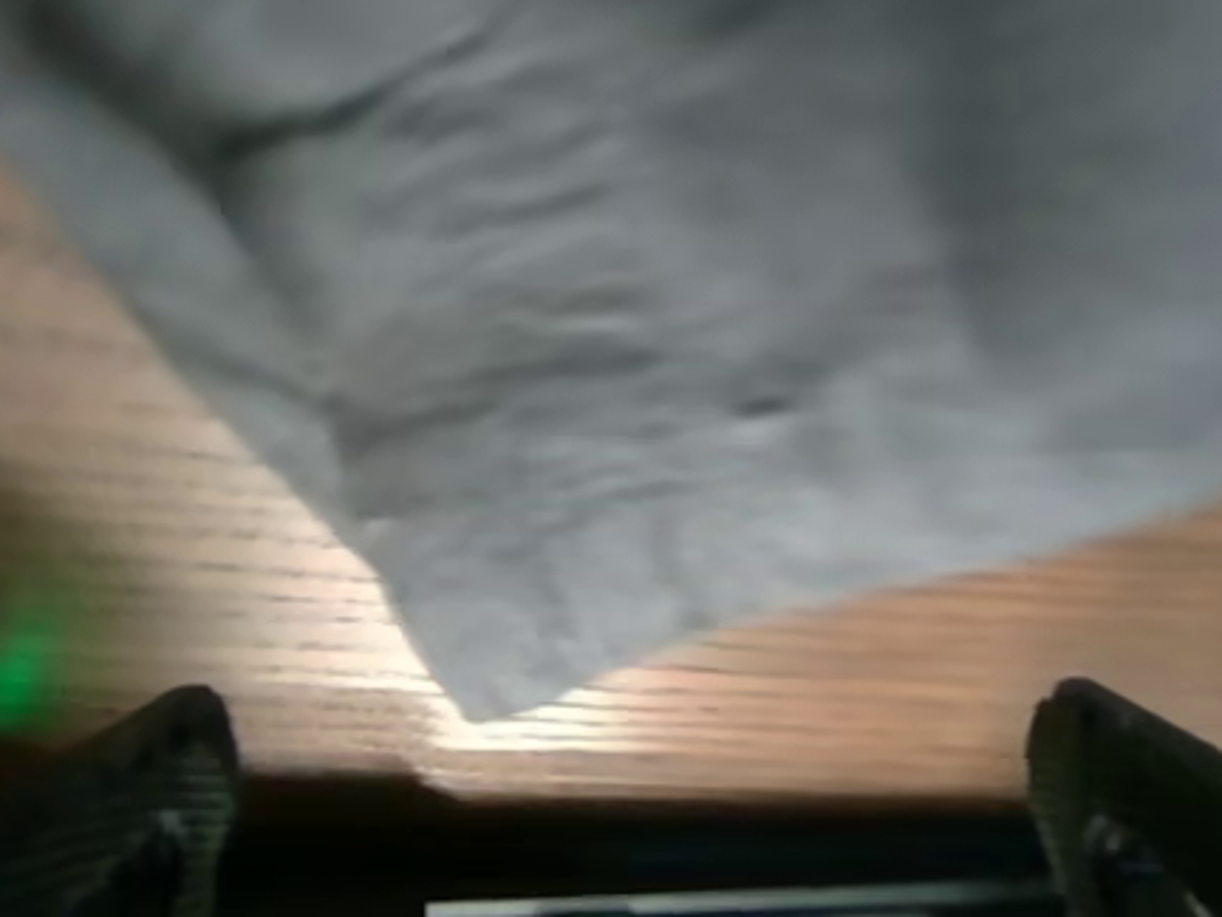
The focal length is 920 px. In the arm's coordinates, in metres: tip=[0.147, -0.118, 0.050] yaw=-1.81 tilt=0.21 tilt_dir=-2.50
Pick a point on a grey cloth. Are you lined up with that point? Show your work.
Grey cloth: pixel (756, 253)
Going straight down, the gripper lands at: (567, 402)
Gap right in the picture ≈ 0.029 m
Gap up in the picture ≈ 0.025 m
Picture right, in the arm's axes = (cos(yaw), sin(yaw)) = (cos(-1.81), sin(-1.81)) = (-0.237, -0.972)
Picture up, in the arm's axes = (-sin(yaw), cos(yaw)) = (0.972, -0.237)
Move = gap right * picture right + gap up * picture up = 0.029 * (-0.237, -0.972) + 0.025 * (0.972, -0.237) = (0.017, -0.034) m
Goal = tip + move = (0.147, -0.118) + (0.017, -0.034) = (0.164, -0.152) m
Length of the move = sqrt(0.017^2 + (-0.034)^2) = 0.038 m
Lined up (within 0.02 m)? 0.038 >= 0.02, so no
